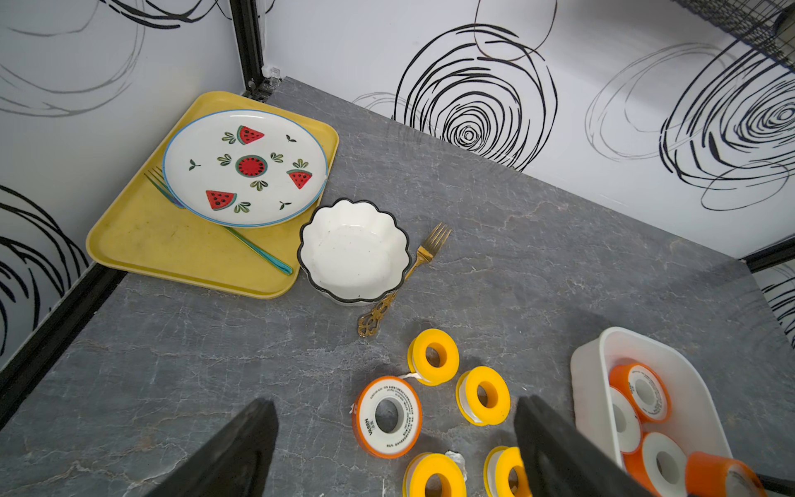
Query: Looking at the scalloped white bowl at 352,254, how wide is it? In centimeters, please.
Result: 14.0 cm.
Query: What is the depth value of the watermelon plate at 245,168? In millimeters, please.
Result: 399 mm.
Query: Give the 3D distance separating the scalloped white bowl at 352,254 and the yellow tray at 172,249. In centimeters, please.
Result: 21.1 cm.
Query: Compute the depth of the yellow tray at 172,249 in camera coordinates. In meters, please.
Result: 0.327 m.
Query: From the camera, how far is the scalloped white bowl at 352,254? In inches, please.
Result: 15.0 in.
